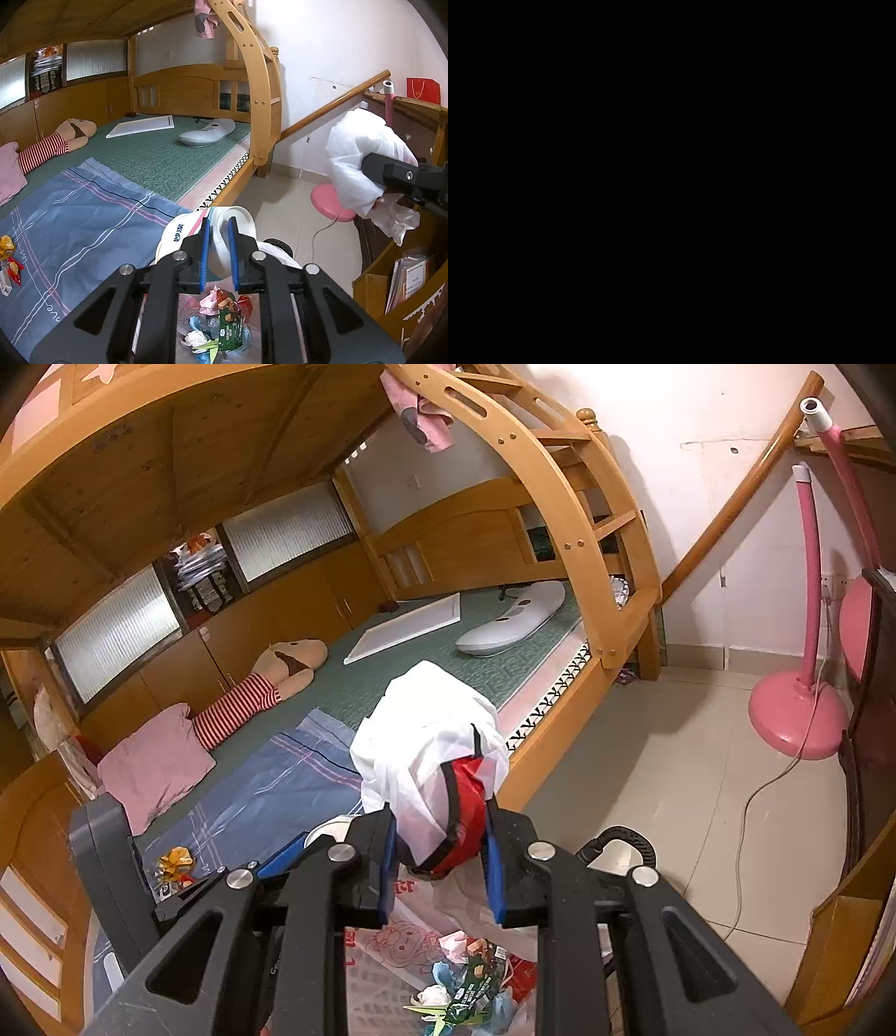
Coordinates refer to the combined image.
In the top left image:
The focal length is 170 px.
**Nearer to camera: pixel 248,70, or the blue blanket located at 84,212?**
the blue blanket located at 84,212

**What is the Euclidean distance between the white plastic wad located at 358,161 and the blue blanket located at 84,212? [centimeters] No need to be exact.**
59 cm

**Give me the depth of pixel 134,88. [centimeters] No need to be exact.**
147 cm

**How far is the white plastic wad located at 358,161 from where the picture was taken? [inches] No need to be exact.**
3 in

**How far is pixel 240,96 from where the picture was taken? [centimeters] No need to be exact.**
113 cm

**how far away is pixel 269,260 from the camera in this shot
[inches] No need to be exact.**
3 in

